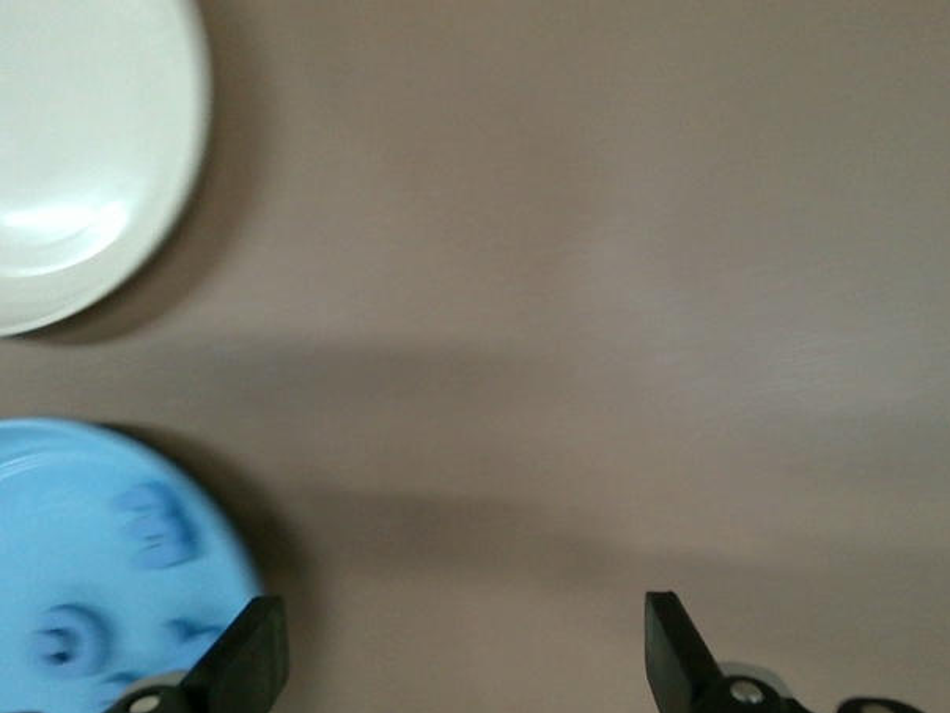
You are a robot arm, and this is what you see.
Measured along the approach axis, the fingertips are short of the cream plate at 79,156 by 4.9 inches.
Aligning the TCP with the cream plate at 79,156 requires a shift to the left.
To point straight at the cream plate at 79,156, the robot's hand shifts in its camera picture up.
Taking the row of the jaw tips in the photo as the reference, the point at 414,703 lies below it.
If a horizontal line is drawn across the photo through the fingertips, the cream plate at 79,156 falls above it.
